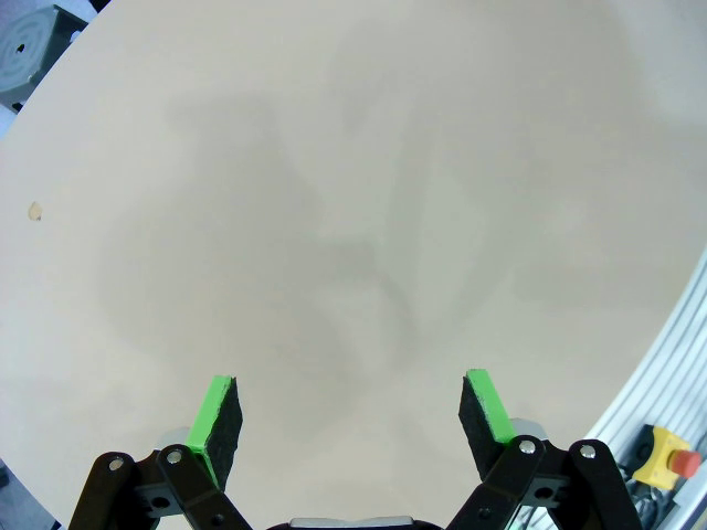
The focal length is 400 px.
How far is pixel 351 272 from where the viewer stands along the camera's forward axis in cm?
28.1

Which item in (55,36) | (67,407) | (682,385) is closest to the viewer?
(67,407)

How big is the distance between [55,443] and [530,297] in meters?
0.43

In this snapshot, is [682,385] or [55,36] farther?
[55,36]

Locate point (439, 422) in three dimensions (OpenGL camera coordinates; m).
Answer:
(0.066, -0.115, -0.286)

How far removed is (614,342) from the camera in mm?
291

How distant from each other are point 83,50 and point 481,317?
16.34 inches

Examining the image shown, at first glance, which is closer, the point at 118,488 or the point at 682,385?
the point at 118,488

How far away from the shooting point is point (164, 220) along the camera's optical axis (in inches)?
10.83

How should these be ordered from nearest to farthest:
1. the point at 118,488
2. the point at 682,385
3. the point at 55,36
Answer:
the point at 118,488, the point at 682,385, the point at 55,36

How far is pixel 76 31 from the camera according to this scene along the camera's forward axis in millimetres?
783

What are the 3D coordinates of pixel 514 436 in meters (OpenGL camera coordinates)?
(0.044, -0.045, -0.097)

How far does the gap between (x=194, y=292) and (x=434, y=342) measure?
0.18m

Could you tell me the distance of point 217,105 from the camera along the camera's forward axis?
0.27m

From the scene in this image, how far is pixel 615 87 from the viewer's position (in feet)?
0.94

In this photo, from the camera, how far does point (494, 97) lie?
0.28 meters

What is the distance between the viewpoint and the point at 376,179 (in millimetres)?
280

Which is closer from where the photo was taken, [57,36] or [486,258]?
[486,258]

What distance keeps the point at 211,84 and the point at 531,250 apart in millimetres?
277

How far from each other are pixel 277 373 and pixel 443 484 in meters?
0.16

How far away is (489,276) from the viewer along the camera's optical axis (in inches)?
11.21

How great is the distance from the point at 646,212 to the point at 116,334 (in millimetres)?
461

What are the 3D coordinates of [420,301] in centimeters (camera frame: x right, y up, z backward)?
(4.9, -2.2, -28.3)
